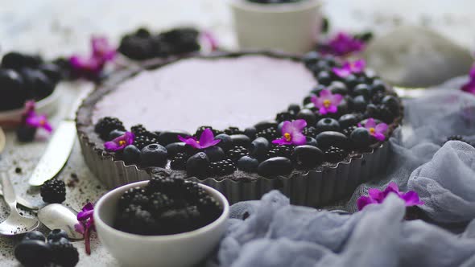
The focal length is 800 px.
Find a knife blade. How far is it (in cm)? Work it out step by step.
Pixel: (58, 146)
Edges: (38, 186), (89, 86)
Size in the image = √((89 − 38)² + (186 − 86)²) = 112 px
Real size ≈ 8.7 cm
Depth = focal length × real size / size in the image = 800 × 8.7 / 112 = 62.1 cm
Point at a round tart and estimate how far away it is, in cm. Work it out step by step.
Pixel: (244, 124)
Edges: (77, 121), (396, 126)
Size in the image = √((396 − 77)² + (126 − 121)²) = 319 px
Real size ≈ 23.6 cm
Depth = focal length × real size / size in the image = 800 × 23.6 / 319 = 59.2 cm
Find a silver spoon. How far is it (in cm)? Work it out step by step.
Pixel: (59, 219)
Edges: (40, 208), (83, 236)
Size in the image = √((83 − 40)² + (236 − 208)²) = 51 px
Real size ≈ 3.4 cm
Depth = focal length × real size / size in the image = 800 × 3.4 / 51 = 53.3 cm
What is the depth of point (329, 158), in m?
0.543
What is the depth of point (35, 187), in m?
0.580
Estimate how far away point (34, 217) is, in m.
0.538
